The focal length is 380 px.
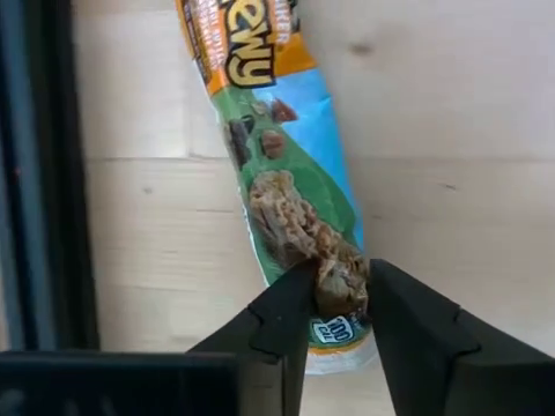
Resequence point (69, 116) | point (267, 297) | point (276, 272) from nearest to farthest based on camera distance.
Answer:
point (267, 297)
point (276, 272)
point (69, 116)

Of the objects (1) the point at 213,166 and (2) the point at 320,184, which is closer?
(2) the point at 320,184

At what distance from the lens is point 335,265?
92 millimetres

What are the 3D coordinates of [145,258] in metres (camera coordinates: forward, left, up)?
(0.125, 0.044, -0.017)

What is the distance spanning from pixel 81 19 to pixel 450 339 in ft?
0.433

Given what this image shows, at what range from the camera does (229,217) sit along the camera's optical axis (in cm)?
11.7

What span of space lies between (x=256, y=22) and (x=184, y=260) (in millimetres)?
74

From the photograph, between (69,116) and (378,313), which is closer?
(378,313)

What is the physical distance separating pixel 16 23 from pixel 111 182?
0.052 metres

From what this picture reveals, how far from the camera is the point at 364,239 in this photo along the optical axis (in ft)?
0.360

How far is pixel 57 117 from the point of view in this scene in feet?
0.402

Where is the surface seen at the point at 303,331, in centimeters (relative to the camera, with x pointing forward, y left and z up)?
(8.2, -0.6, -2.7)

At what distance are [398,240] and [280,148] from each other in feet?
0.147

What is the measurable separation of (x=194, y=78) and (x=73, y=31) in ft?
0.138

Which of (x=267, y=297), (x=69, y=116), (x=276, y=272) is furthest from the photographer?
(x=69, y=116)

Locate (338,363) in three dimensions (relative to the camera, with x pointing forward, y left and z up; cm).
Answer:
(10.0, -1.7, -4.2)

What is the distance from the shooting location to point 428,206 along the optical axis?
10.5 centimetres

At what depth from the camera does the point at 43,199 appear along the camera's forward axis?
0.122 m

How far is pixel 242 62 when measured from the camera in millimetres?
93

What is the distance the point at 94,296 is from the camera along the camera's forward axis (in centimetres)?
13.1

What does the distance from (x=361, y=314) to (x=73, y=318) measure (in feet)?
0.327

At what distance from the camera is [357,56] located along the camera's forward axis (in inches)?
4.04

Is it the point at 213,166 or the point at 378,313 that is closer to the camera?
the point at 378,313
